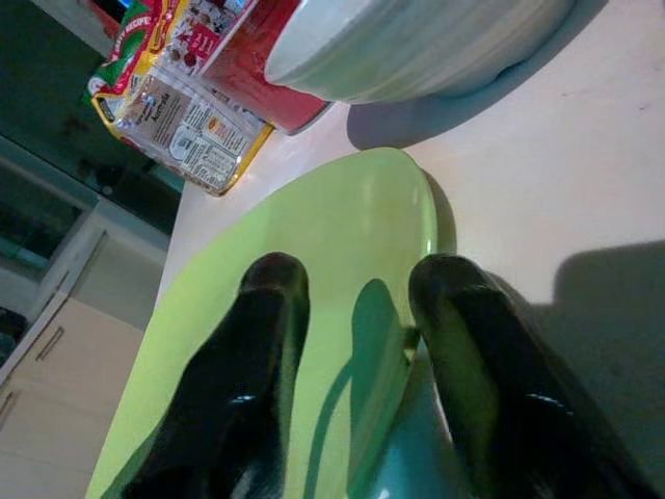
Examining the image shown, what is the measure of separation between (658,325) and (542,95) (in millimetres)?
92

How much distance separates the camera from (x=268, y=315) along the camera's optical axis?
78mm

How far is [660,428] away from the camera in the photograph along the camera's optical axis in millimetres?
73

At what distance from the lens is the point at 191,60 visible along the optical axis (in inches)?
14.69

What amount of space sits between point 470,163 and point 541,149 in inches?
1.09

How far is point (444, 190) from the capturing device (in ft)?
0.516

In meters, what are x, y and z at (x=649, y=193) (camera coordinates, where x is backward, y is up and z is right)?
(-0.097, 0.012, 0.074)

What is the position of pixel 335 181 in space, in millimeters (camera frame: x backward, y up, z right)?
(-212, 33, 1)

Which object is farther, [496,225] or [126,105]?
[126,105]

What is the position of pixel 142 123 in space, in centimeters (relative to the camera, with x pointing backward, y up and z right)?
(-37.5, 11.1, -17.0)

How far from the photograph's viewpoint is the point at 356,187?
0.194 m

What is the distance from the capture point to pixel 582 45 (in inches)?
5.60

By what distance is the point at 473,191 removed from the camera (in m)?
0.144

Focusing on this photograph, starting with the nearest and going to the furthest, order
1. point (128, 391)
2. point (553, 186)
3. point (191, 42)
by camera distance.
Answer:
point (553, 186), point (128, 391), point (191, 42)

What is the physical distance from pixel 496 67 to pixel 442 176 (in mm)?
44

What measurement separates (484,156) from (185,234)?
387mm

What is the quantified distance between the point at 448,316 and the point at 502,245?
0.049 metres

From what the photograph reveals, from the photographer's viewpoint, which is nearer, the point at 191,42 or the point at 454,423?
the point at 454,423

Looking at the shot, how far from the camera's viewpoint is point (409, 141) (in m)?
0.196

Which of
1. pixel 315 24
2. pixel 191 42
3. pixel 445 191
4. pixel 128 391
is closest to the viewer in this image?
pixel 445 191

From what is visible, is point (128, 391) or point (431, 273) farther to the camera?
point (128, 391)

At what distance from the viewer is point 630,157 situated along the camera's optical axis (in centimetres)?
10.6

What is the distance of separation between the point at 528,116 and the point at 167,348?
0.249 metres
